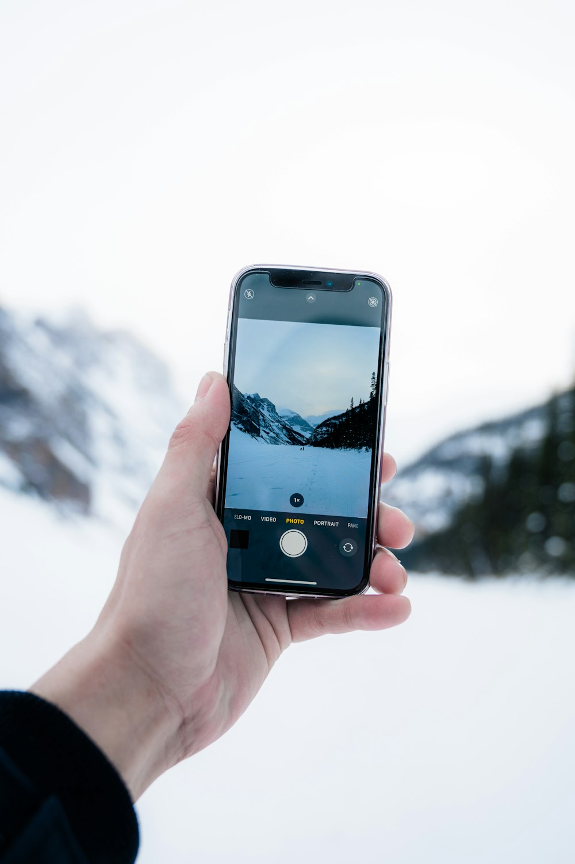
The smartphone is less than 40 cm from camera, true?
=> Yes.
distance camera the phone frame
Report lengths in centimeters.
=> 30.8 cm.
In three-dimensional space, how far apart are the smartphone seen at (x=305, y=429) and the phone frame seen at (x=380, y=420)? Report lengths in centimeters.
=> 3.4 cm.
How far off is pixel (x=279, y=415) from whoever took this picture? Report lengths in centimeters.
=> 30.5 cm.
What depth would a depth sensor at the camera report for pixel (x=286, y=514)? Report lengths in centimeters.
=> 30.3 cm.
